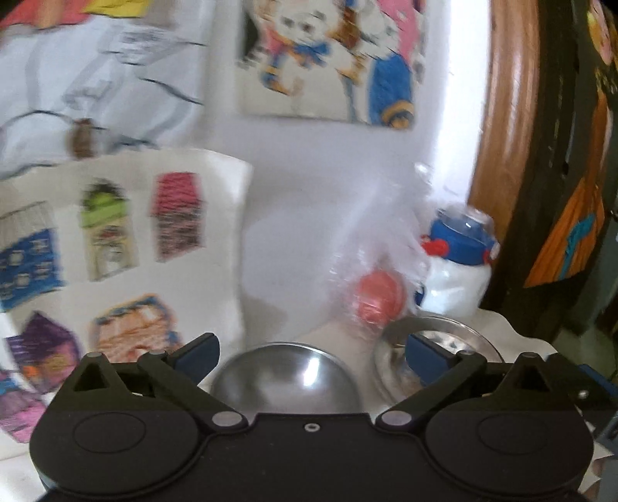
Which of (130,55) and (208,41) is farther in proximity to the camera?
(208,41)

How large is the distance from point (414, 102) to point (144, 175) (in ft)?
1.053

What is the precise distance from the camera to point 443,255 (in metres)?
0.323

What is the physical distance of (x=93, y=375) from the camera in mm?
71

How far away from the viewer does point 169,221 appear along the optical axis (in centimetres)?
18.2

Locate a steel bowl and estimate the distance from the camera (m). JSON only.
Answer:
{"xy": [286, 377], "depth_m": 0.251}

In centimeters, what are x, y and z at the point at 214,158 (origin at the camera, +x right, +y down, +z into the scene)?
(-6.5, -7.2, 17.8)

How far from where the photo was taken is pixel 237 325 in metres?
0.263

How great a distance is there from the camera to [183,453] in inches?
1.69

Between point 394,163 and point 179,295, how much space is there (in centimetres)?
28.4

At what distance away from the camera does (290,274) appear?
29.1 centimetres

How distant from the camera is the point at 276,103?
0.195 metres

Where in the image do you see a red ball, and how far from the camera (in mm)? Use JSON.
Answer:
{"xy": [381, 295], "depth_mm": 328}

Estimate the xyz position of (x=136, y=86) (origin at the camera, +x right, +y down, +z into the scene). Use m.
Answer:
(-0.103, -0.106, 0.123)

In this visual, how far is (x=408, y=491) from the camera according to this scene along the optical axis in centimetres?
3.6

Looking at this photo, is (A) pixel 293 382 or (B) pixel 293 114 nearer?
(B) pixel 293 114

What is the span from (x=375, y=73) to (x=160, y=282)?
281 mm

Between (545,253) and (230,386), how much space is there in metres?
0.788

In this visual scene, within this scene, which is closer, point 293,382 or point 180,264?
point 180,264
